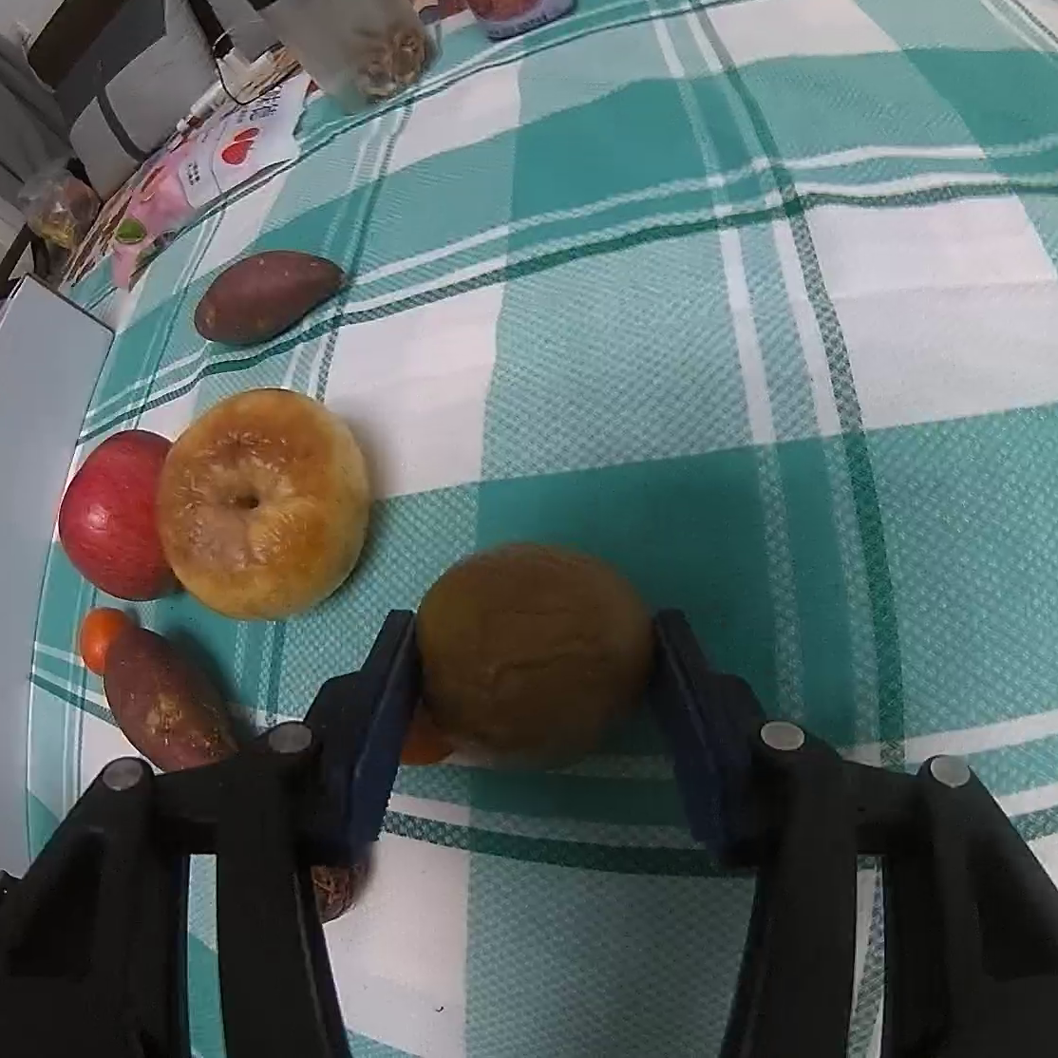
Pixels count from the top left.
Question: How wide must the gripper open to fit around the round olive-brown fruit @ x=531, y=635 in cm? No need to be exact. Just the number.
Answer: 4

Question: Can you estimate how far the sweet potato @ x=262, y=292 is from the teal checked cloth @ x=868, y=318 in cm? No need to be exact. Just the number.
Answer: 22

